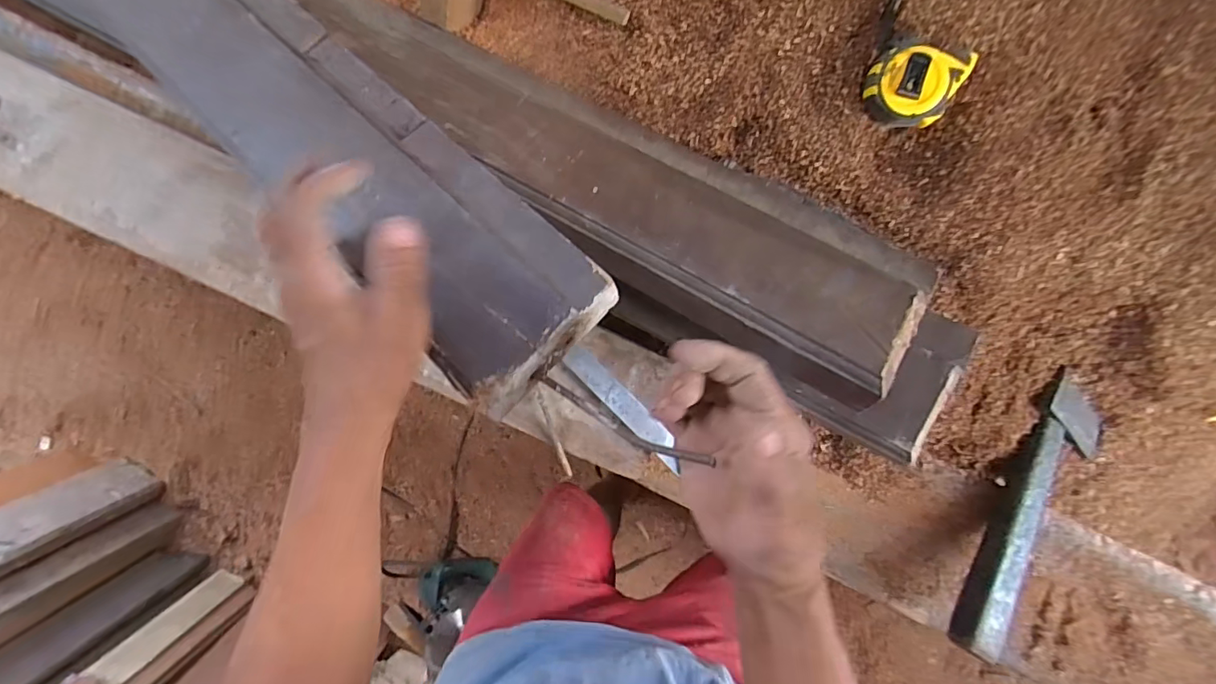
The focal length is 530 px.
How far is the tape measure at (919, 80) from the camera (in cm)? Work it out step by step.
Edge pixels: (864, 78), (969, 77)
Actual size ≈ 9.0 cm
Size in pixels = √((969 - 864)² + (78 - 77)²) = 105 px
Depth = focal length · actual size / size in pixels = 530 · 9.0 / 105 = 45.4 cm
